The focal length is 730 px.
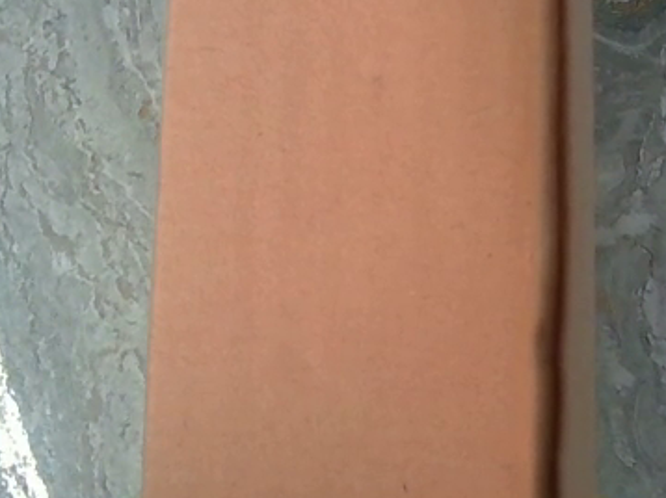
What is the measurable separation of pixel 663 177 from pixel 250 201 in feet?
0.451

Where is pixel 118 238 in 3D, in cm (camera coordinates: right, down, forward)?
(-5.0, -0.2, 17.1)

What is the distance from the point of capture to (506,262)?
61 millimetres

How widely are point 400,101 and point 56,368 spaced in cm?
13.1

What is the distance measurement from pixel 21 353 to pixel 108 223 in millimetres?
36

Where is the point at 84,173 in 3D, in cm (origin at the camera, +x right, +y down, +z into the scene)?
(-5.9, -1.8, 17.3)

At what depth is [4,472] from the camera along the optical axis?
16.4 cm

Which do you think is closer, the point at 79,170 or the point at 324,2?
the point at 324,2

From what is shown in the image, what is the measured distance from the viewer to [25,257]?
171 millimetres

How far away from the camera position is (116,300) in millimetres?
169

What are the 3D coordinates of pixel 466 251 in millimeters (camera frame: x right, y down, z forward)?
(11, 0, 62)

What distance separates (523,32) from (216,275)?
3.4 centimetres

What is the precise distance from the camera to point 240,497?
6.2cm

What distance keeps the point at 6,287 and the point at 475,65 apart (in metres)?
0.141

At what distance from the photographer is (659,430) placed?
0.538 ft

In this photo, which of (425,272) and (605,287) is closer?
(425,272)

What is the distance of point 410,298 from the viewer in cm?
6.2

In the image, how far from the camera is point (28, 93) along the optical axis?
176 mm

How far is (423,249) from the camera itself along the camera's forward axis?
62 mm

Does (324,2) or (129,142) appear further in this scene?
(129,142)

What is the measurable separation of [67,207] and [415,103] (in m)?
0.129
